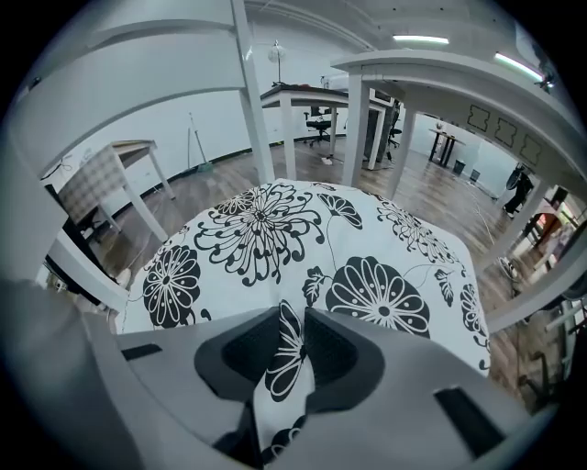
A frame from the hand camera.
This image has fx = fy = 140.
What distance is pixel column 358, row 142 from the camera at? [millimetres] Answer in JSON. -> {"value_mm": 380}
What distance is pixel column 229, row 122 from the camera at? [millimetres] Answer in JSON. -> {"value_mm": 1897}
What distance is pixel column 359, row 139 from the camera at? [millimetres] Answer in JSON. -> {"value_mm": 374}
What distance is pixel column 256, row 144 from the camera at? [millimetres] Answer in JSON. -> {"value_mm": 222}
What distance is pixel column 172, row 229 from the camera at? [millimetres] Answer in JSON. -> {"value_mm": 913}
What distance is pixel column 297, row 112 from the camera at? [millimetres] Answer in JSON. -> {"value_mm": 2357}
